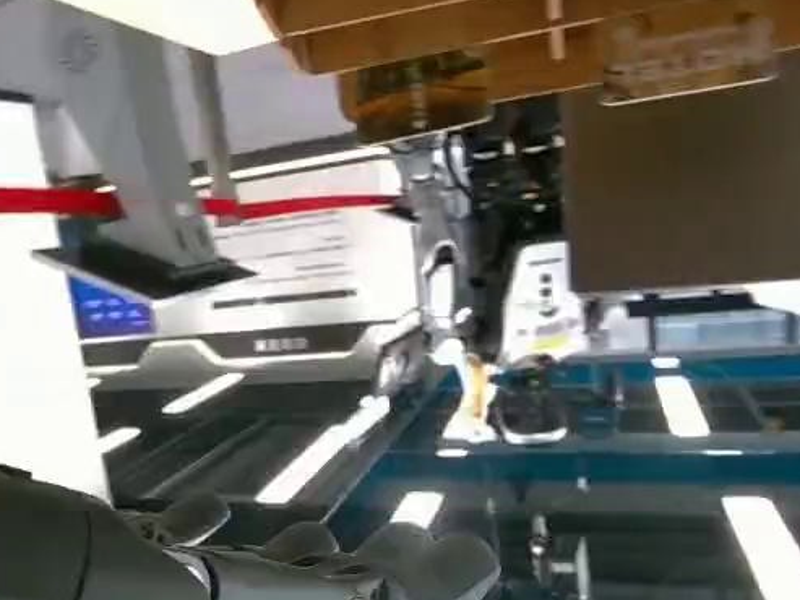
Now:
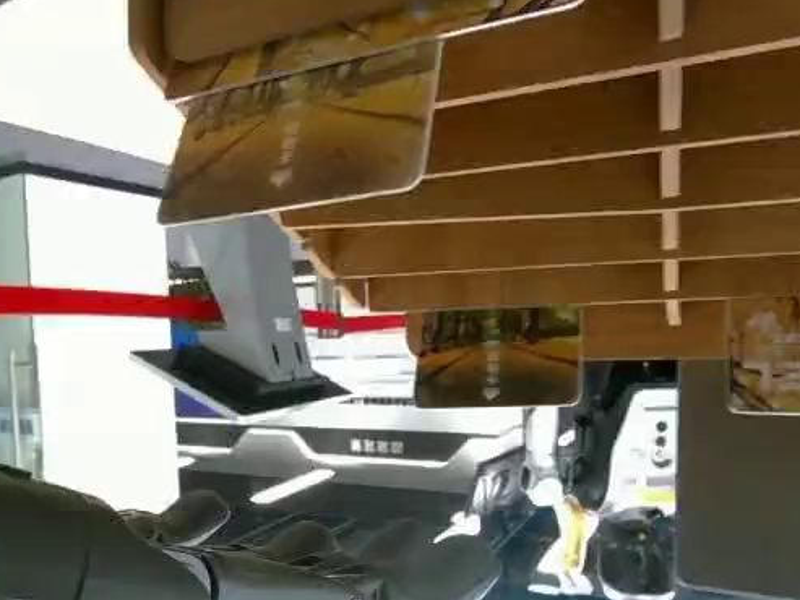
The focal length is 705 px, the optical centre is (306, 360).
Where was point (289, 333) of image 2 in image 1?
[192, 218]
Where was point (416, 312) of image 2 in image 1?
[349, 69]
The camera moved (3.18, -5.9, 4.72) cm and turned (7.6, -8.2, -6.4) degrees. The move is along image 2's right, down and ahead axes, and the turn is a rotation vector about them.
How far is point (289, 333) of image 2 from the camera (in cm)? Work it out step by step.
Match in image 1: (192, 218)
Lens distortion: small
Corrected for the turn = (192, 218) rotated by (-7.6, 8.2, 6.4) degrees = (306, 308)
Shift in y = 308 - 333 = -25 px
Pixels from centre = 308 - 360 = -52 px
Depth = (focal length * move down - pixels from centre * move ahead) / shift = (705 * (-5.9) - (-52) * 4.72) / (-25) = (-4159.5 - (-245.44)) / (-25) = -3914.06 / (-25) = 156.6 cm
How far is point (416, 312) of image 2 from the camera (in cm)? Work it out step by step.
Match in image 1: (349, 69)
Lens distortion: small
Corrected for the turn = (349, 69) rotated by (-7.6, 8.2, 6.4) degrees = (474, 180)
Shift in y = 180 - 312 = -132 px
Pixels from centre = 180 - 360 = -180 px
Depth = (focal length * move down - pixels from centre * move ahead) / shift = (705 * (-5.9) - (-180) * 4.72) / (-132) = (-4159.5 - (-849.6)) / (-132) = -3309.9 / (-132) = 25.1 cm
